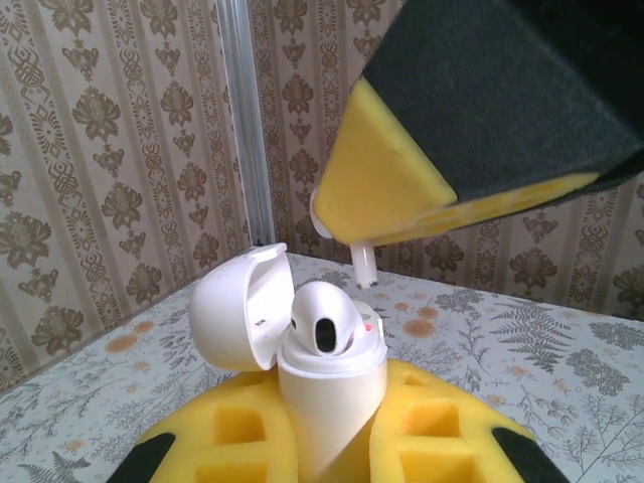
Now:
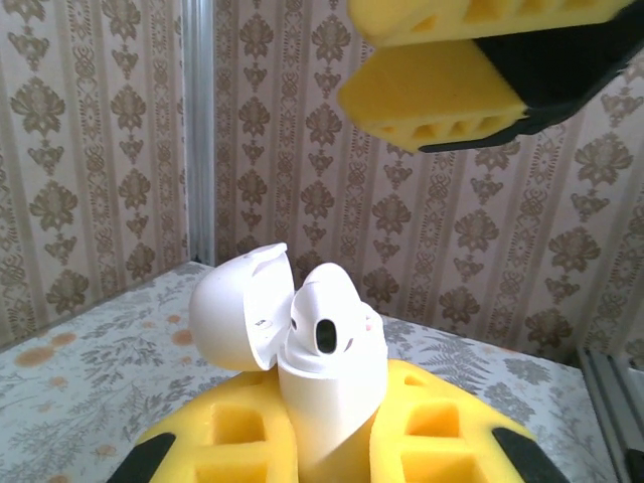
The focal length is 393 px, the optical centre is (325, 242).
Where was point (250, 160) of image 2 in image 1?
[298, 139]
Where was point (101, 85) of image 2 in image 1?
[149, 85]
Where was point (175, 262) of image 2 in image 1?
[238, 248]
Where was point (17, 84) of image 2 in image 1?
[76, 95]
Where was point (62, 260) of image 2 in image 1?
[136, 254]
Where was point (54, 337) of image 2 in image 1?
[136, 325]
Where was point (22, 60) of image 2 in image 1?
[77, 73]
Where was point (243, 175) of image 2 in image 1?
[293, 156]
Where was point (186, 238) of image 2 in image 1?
[247, 224]
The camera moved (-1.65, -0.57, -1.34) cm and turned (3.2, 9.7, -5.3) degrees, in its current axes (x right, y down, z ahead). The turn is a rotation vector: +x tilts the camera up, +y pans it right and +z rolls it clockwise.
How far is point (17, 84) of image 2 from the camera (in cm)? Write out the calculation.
Match in image 1: (76, 95)
Lens distortion: small
With the camera's turn undone = (76, 95) rotated by (-3.2, -9.7, 5.3) degrees = (-6, 74)
Shift in x = -6 - 17 = -23 px
Pixels from centre = -6 - 325 = -331 px
Depth = (focal length * move right - pixels from centre * move ahead) / shift = (393 * (-1.65) - (-331) * (-1.34)) / (-23) = (-648.45 - 443.54) / (-23) = -1091.99 / (-23) = 47.5 cm
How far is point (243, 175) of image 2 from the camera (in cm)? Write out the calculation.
Match in image 1: (293, 156)
Lens distortion: small
With the camera's turn undone = (293, 156) rotated by (-3.2, -9.7, 5.3) degrees = (233, 171)
Shift in x = 233 - 243 = -10 px
Pixels from centre = 233 - 325 = -92 px
Depth = (focal length * move right - pixels from centre * move ahead) / shift = (393 * (-1.65) - (-92) * (-1.34)) / (-10) = (-648.45 - 123.28) / (-10) = -771.73 / (-10) = 77.2 cm
